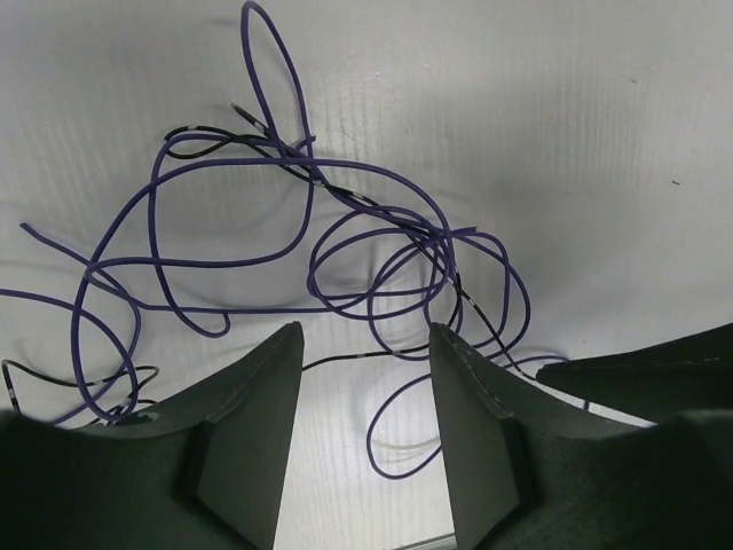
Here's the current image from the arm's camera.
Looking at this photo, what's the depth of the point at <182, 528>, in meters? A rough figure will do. The point at <182, 528> sits about 0.06 m away.
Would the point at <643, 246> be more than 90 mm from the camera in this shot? Yes.
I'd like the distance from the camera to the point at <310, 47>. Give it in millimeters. 159 mm or so.
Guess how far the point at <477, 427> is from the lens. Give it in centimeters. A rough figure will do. It's about 8 cm away.
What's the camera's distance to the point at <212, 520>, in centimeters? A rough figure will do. The camera is 7 cm from the point at <212, 520>.
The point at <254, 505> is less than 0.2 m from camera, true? Yes.
